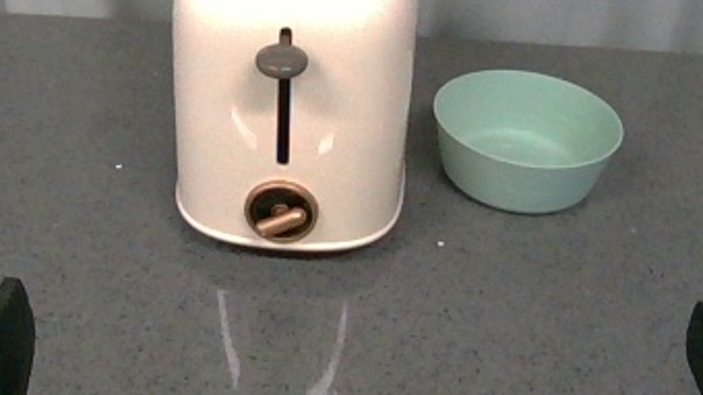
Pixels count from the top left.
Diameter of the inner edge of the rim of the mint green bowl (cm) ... 12.0 centimeters
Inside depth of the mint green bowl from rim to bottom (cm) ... 4.2 centimeters
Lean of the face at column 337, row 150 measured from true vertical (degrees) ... 1°
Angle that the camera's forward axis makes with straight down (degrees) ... 55°
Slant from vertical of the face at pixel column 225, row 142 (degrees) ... 1°
